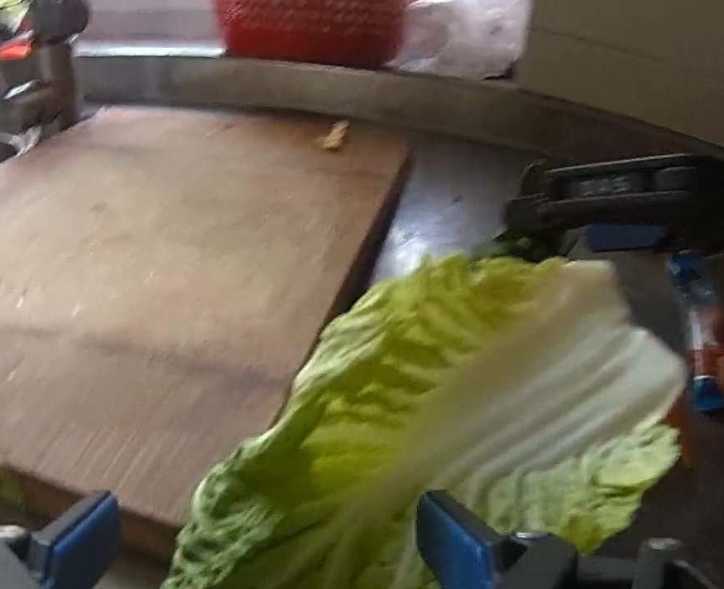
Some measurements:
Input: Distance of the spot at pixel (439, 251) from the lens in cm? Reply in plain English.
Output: I'd estimate 34.1cm.
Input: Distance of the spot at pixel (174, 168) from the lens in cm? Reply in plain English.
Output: I'd estimate 37.5cm.
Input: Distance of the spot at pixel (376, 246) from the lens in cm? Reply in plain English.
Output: I'd estimate 33.9cm.
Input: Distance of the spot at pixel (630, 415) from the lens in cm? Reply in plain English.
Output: I'd estimate 15.6cm.
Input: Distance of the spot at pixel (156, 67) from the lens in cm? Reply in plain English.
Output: I'd estimate 55.0cm.
